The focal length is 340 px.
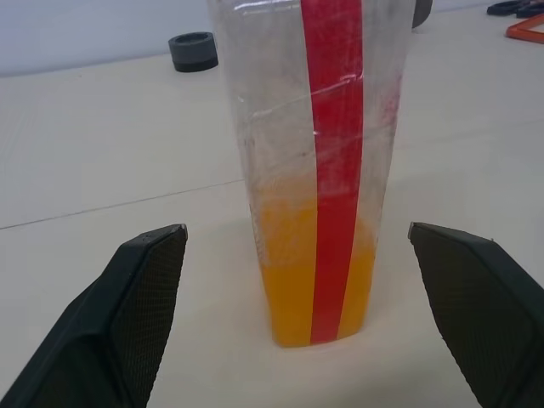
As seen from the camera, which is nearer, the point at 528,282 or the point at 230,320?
the point at 528,282

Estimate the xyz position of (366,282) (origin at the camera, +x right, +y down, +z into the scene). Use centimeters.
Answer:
(3.7, 3.0, 13.3)

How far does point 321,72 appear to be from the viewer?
0.278 ft

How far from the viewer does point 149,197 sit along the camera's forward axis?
24.2 cm

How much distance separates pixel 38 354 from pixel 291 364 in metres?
0.104

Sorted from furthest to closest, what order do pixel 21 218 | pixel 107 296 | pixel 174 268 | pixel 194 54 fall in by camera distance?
1. pixel 194 54
2. pixel 21 218
3. pixel 174 268
4. pixel 107 296

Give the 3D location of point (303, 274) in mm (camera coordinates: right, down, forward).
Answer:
(11, 25, 121)

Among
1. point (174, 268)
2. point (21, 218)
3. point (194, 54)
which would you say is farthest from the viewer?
point (194, 54)

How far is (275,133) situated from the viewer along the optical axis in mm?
95

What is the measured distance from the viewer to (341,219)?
0.108m

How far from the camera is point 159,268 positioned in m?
0.079

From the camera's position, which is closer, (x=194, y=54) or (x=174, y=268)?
(x=174, y=268)

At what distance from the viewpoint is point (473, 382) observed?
73 millimetres

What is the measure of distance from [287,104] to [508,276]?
0.064 metres

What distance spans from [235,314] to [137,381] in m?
0.093

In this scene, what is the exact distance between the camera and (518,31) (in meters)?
0.435

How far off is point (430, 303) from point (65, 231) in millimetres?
224

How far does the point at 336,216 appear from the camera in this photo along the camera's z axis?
0.107 m

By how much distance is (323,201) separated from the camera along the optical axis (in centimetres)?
10.4

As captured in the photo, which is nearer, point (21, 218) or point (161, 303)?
point (161, 303)

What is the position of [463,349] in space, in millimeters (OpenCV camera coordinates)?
(44, 33, 76)

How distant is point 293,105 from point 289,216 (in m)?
0.035
